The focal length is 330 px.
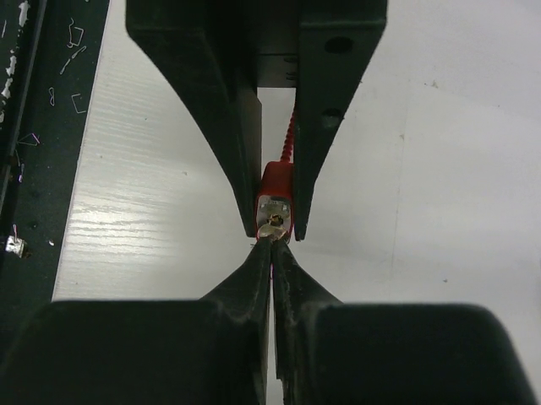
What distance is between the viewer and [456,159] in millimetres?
294

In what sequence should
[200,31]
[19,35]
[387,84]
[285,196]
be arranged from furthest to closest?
1. [387,84]
2. [19,35]
3. [285,196]
4. [200,31]

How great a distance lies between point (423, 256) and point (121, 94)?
0.864 feet

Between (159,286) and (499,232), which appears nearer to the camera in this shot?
(159,286)

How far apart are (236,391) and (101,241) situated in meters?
0.189

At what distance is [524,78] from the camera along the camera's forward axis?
12.71 inches

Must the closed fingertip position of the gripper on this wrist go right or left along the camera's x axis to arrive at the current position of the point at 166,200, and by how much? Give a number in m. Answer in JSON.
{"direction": "left", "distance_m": 0.072}

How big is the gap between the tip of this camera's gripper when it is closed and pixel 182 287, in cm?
10.3

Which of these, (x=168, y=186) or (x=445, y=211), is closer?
(x=168, y=186)

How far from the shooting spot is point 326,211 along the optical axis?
0.840 feet

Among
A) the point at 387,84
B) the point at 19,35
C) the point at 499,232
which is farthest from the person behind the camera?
the point at 499,232

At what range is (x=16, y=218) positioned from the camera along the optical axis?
0.700 feet

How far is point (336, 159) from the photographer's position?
0.261 meters

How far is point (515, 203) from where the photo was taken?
31.0 centimetres

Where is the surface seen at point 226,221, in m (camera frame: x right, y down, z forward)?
(-0.034, 0.011, 0.234)

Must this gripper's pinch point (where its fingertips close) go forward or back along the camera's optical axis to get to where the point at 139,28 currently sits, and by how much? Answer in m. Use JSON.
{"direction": "back", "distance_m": 0.067}

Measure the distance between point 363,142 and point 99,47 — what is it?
208 millimetres

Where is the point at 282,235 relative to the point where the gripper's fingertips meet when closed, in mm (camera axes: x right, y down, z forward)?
(5, -5, 7)

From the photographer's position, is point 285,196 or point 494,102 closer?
point 285,196

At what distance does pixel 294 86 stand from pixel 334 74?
7.2 centimetres

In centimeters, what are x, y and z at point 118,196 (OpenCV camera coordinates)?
(-10.2, -0.7, 21.6)

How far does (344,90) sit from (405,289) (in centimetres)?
21.7

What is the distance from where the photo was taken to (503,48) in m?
0.318

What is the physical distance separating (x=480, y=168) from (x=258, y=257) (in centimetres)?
27.4

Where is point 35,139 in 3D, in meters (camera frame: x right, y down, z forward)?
(-0.159, -0.045, 0.218)

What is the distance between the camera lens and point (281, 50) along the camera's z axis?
0.395ft

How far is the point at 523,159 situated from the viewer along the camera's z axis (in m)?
0.316
